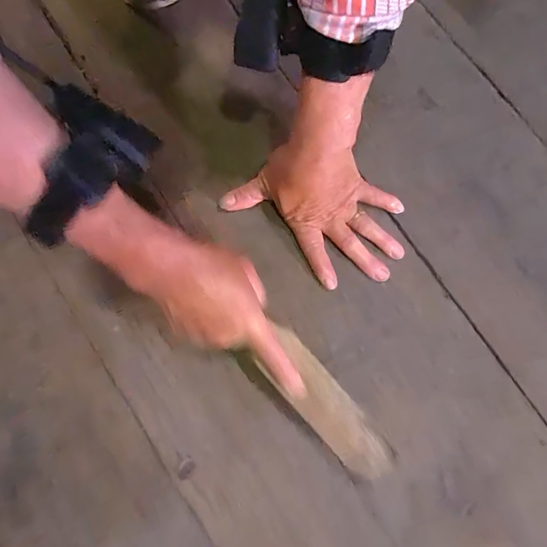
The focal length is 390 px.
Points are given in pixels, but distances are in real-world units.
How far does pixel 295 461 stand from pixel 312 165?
251 millimetres

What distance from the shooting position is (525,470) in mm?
336

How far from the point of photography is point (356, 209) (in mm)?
360

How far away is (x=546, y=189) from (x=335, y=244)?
227 millimetres

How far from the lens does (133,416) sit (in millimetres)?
339

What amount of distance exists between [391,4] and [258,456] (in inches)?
13.50

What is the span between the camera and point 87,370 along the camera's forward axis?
0.35 m

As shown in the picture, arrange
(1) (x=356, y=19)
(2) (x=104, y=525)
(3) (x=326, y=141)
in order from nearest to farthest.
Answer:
(1) (x=356, y=19) < (3) (x=326, y=141) < (2) (x=104, y=525)

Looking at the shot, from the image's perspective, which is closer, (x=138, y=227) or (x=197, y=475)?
(x=138, y=227)

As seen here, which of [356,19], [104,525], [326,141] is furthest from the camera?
[104,525]

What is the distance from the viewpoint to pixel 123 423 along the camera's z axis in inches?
13.32

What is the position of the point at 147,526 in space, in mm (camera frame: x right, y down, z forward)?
(-107, 215, 326)

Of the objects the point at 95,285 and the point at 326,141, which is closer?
the point at 326,141

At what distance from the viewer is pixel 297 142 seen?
0.956ft

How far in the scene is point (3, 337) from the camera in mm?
349

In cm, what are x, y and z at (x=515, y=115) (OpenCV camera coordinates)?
(25.2, -16.5, 40.6)

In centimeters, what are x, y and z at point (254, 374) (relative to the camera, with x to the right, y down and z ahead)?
(-1.7, 9.0, 34.3)

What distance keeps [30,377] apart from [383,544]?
13.37 inches

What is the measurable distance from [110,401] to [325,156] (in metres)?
0.28

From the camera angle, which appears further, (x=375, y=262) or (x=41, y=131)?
(x=375, y=262)

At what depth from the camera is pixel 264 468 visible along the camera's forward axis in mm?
338

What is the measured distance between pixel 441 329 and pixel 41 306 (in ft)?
1.22

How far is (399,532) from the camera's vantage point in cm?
32.7
